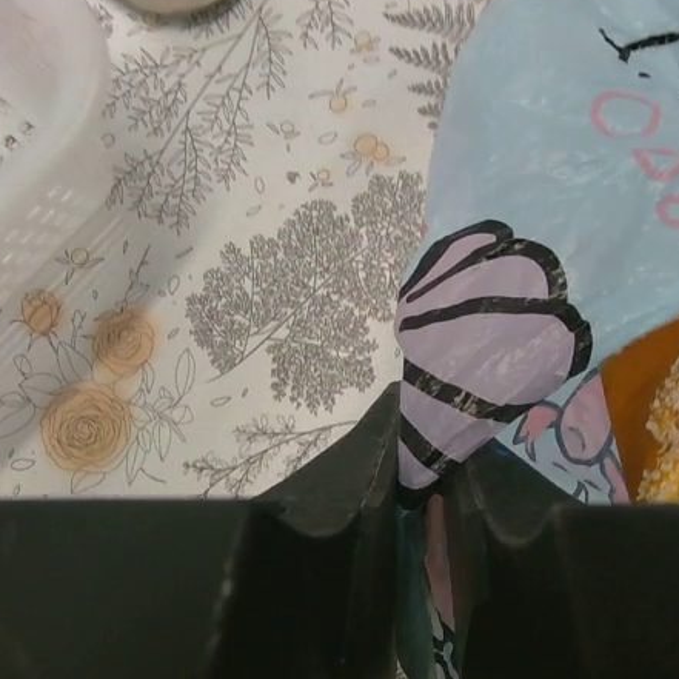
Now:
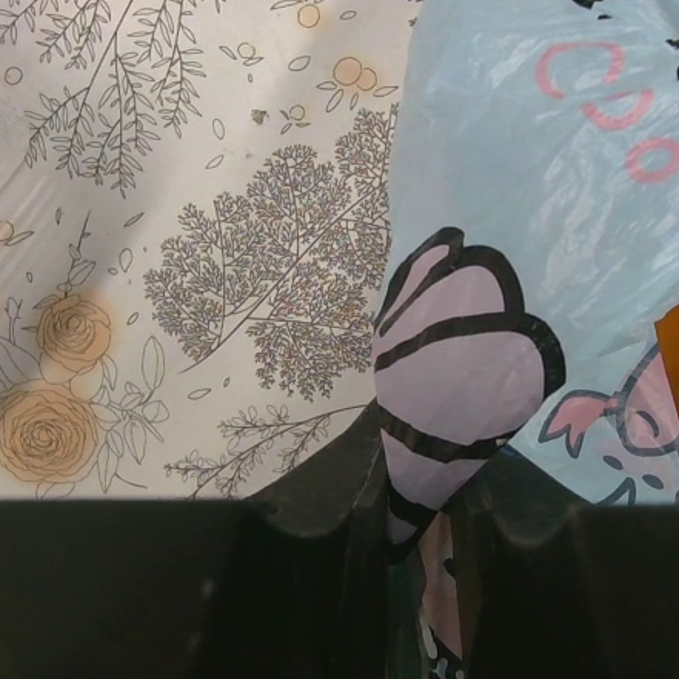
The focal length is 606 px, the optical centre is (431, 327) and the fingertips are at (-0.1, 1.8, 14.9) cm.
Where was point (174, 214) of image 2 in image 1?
[217, 250]
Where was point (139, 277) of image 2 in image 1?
[182, 300]
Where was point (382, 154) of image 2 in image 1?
[390, 210]
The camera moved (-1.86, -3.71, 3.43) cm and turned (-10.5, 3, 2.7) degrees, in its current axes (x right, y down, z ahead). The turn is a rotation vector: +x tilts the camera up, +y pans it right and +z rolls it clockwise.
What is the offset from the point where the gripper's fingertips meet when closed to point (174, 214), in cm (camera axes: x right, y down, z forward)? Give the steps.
In image 1: (217, 250)
Lens distortion: small
Corrected for the turn = (217, 250) rotated by (10.5, -3, -2.7) degrees = (165, 142)
Shift in y = 142 − 214 = -72 px
Pixels from centre = 142 − 327 = -185 px
Depth = (focal length × move down − pixels from centre × move ahead) ÷ shift = (606 × (-3.71) − (-185) × 3.43) ÷ (-72) = (-2248.26 − (-634.55)) ÷ (-72) = -1613.71 ÷ (-72) = 22.4 cm
Right of the camera = (x − centre x) × depth ÷ focal length = (174 − 431) × 22.4 ÷ 606 = -9.5 cm
Down from the camera = (y − centre y) × depth ÷ focal length = (214 − 327) × 22.4 ÷ 606 = -4.2 cm
Offset = (right, down, depth) − fingertips = (-9.5, -4.2, 22.4) − (-0.1, 1.8, 14.9) = (-9.4, -6.0, 7.5) cm
Would closing now pinch that exact spot? no
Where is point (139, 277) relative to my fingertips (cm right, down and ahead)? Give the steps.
In image 1: (182, 300)
Lens distortion: small
Corrected for the turn = (182, 300) rotated by (10.5, -3, -2.7) degrees = (134, 198)
Shift in y = 198 − 277 = -79 px
Pixels from centre = 198 − 327 = -129 px
Depth = (focal length × move down − pixels from centre × move ahead) ÷ shift = (606 × (-3.71) − (-129) × 3.43) ÷ (-79) = (-2248.26 − (-442.47)) ÷ (-79) = -1805.79 ÷ (-79) = 22.9 cm
Right of the camera = (x − centre x) × depth ÷ focal length = (139 − 431) × 22.9 ÷ 606 = -11.0 cm
Down from the camera = (y − centre y) × depth ÷ focal length = (277 − 327) × 22.9 ÷ 606 = -1.9 cm
Offset = (right, down, depth) − fingertips = (-11.0, -1.9, 22.9) − (-0.1, 1.8, 14.9) = (-10.9, -3.7, 8.0) cm
Would closing now pinch that exact spot? no
